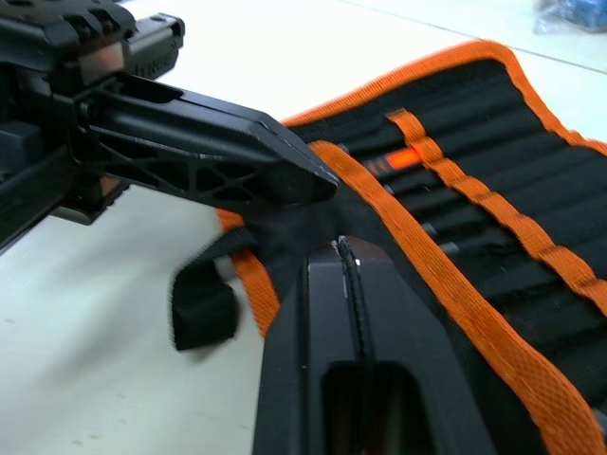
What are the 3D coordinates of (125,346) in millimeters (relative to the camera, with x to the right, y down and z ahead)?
(-59, 41, 124)

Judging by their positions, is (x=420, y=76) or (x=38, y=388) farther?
(x=420, y=76)

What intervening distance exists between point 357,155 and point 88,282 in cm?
12.7

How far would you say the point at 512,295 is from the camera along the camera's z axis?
0.382ft

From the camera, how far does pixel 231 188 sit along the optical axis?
11.2 centimetres

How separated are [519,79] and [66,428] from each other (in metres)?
0.246

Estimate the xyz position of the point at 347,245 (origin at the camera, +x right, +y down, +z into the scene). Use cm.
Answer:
(1.1, 0.5, 9.0)

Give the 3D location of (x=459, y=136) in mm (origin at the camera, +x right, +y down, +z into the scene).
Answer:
(74, -41, 174)

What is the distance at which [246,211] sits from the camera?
4.74 inches

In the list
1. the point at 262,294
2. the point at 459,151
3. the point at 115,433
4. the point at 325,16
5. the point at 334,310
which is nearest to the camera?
the point at 334,310

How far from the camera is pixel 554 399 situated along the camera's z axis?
91 millimetres

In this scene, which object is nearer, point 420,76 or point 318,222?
point 318,222

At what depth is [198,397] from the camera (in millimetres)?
109

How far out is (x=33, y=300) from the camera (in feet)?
0.464

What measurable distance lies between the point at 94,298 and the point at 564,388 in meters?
0.152

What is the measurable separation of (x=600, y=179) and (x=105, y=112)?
0.182 metres

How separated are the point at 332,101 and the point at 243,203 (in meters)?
0.110

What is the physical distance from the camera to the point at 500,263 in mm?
127

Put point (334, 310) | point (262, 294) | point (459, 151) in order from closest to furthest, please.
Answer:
1. point (334, 310)
2. point (262, 294)
3. point (459, 151)

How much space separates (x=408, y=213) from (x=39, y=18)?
0.128 metres

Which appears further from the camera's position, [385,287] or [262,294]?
[262,294]

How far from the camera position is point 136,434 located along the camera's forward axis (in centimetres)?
10.3

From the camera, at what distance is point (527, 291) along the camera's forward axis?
11.7cm
